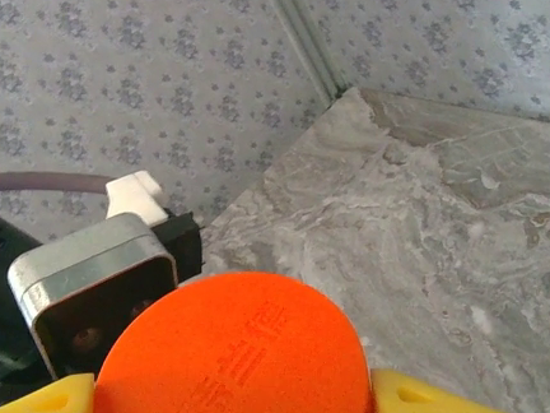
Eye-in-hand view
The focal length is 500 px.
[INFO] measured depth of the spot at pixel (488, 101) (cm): 68.6
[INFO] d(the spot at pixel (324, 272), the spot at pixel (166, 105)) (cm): 36.4
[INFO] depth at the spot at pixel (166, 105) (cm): 76.9
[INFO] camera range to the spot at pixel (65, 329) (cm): 12.7
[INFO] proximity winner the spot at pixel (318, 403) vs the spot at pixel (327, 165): spot at pixel (318, 403)
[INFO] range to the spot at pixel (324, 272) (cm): 62.0
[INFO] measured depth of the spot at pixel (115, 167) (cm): 75.2
